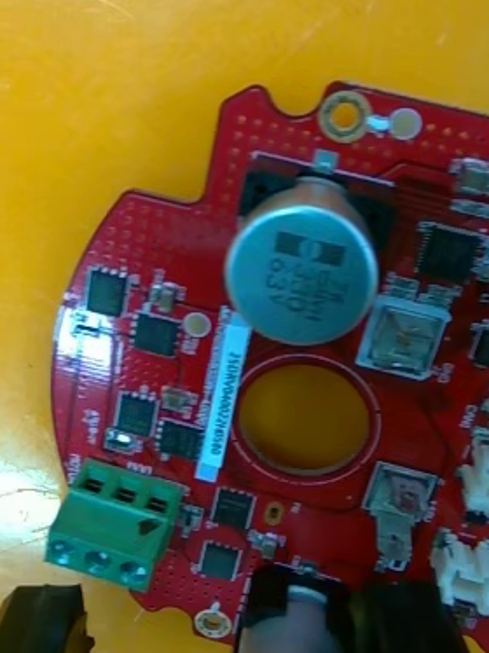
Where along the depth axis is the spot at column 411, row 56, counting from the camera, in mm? It's about 89 mm away.
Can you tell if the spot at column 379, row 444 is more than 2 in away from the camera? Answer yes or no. Yes
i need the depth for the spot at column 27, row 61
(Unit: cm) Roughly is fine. 9 cm from the camera.
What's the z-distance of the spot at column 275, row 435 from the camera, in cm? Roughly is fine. I'd say 10 cm.
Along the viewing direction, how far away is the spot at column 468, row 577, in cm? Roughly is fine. Approximately 11 cm.
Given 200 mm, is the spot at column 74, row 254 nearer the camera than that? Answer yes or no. Yes
